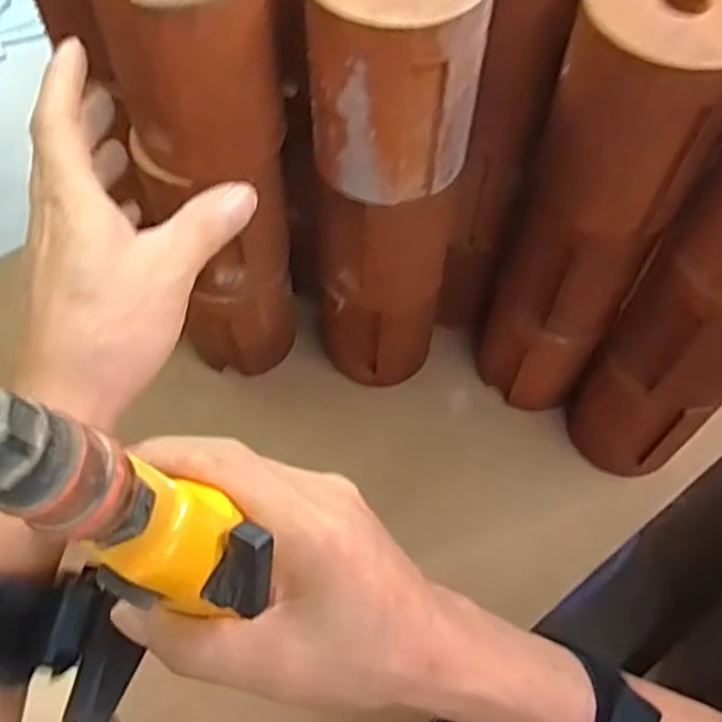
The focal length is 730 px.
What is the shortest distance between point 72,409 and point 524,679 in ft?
0.64

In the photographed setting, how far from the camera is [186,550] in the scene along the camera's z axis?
0.631 ft

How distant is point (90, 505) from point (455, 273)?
40.4cm

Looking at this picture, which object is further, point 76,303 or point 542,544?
point 542,544

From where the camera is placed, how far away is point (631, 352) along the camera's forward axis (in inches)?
16.77

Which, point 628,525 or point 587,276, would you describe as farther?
point 628,525

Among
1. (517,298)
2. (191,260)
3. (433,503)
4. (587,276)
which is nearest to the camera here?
(191,260)

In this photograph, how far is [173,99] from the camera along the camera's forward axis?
0.33 meters

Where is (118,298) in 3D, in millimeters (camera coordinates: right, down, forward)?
(-91, -23, 274)

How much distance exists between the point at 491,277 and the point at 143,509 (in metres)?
0.35

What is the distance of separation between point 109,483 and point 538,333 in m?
0.34

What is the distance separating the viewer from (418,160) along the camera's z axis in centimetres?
36.8

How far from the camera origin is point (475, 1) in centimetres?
30.0

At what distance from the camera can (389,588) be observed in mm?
239

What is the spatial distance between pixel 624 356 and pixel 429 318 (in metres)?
0.14

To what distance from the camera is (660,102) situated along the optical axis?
298 millimetres

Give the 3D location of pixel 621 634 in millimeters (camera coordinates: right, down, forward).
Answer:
(408, 431, 1122)

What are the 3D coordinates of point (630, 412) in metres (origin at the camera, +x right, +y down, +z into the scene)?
(0.167, 0.033, 0.454)

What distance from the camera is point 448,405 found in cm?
54.6

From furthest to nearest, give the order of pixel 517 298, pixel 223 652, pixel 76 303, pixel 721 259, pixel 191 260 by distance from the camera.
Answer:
1. pixel 517 298
2. pixel 721 259
3. pixel 191 260
4. pixel 76 303
5. pixel 223 652

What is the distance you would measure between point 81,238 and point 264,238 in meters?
0.17

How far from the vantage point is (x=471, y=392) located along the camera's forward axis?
549mm

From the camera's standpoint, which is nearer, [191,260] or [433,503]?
[191,260]
